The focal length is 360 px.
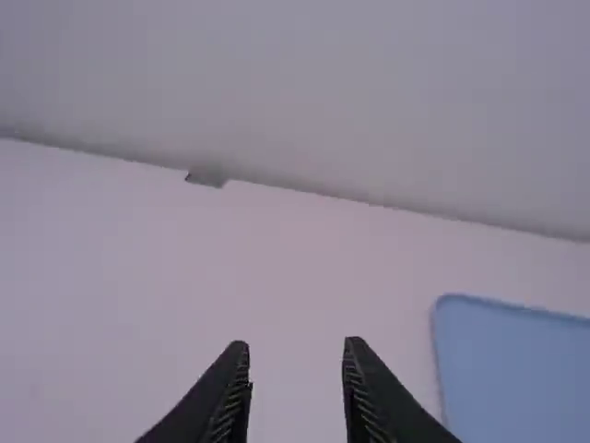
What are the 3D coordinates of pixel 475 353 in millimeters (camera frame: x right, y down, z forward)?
(190, 135, 381)

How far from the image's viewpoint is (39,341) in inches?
13.72

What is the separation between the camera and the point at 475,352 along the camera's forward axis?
14.99 inches

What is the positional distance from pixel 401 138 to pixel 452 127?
7.0cm

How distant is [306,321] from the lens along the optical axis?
1.291ft

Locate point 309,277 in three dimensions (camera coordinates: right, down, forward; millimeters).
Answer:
(16, 63, 444)

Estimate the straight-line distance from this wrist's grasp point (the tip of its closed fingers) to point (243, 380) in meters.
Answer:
0.017

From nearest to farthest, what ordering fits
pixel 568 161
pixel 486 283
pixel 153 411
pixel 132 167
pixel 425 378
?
pixel 153 411
pixel 425 378
pixel 486 283
pixel 568 161
pixel 132 167

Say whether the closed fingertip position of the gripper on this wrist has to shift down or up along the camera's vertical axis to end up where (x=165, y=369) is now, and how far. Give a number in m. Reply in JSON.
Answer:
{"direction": "down", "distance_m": 0.100}

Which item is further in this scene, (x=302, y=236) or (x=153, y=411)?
(x=302, y=236)

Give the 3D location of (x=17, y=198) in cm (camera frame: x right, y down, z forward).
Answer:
(-39.5, -3.8, 50.8)

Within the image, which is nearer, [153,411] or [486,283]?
[153,411]

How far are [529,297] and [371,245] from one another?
0.206 metres

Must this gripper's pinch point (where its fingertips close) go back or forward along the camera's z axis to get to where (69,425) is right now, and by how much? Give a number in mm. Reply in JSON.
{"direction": "forward", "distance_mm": 200}

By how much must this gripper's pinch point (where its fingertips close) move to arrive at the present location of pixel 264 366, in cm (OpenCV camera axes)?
(-3.2, 10.1, 25.4)

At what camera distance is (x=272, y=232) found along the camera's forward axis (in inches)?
19.81

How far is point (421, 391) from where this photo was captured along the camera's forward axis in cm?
34.2

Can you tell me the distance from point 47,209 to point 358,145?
454 millimetres

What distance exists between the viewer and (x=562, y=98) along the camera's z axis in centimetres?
45.9

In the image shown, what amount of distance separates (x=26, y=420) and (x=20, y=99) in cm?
54.9

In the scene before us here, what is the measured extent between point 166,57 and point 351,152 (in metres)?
0.307

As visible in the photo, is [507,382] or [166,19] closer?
[507,382]

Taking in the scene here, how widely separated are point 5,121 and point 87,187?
267 mm

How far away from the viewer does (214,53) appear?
506mm

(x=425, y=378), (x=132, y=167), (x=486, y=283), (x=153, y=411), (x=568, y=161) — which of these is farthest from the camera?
(x=132, y=167)

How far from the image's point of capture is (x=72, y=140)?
0.643m

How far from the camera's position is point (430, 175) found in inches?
22.00
